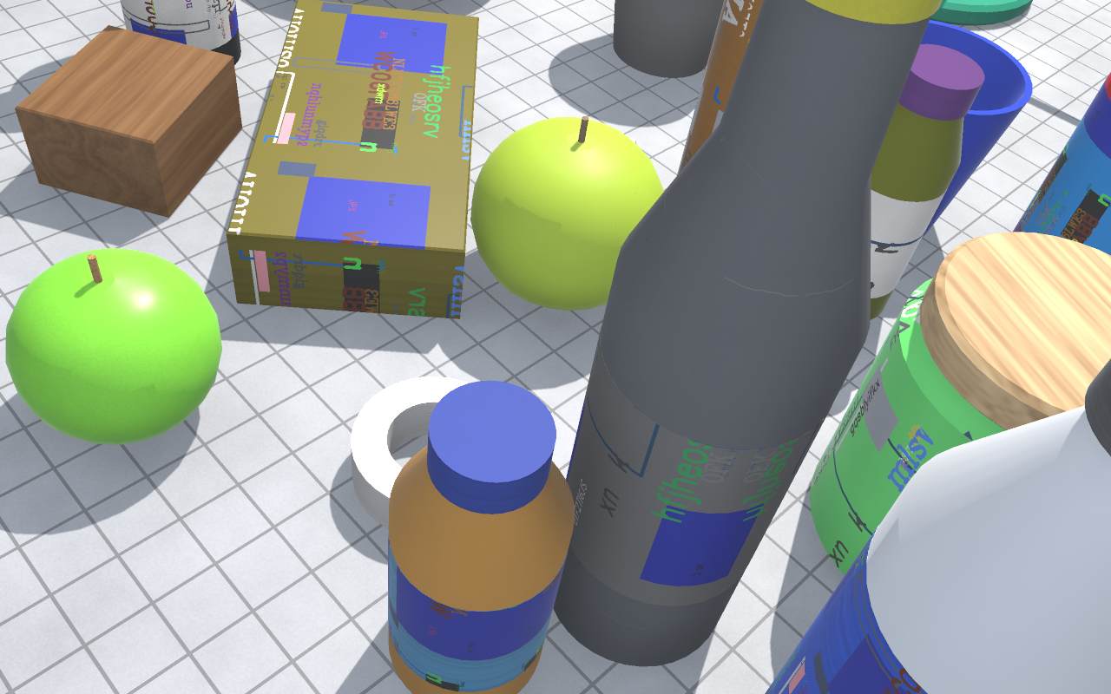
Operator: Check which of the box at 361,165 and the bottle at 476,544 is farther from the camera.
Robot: The box
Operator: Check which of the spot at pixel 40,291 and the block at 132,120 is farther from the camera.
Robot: The block at 132,120
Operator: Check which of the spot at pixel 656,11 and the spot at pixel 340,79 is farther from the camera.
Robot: The spot at pixel 656,11
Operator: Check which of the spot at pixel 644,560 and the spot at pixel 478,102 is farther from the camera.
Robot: The spot at pixel 478,102
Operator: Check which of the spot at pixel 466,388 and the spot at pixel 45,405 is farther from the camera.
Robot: The spot at pixel 45,405
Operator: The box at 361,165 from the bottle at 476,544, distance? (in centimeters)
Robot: 21.3 cm
